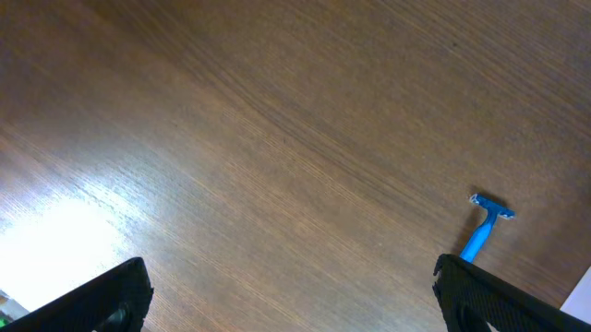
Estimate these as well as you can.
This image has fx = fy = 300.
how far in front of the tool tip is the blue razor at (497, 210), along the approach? It's 0.185m.
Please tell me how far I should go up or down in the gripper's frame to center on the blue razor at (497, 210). Go 0.104m down.
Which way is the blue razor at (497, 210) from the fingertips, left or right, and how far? Close to 0.208m to the right.
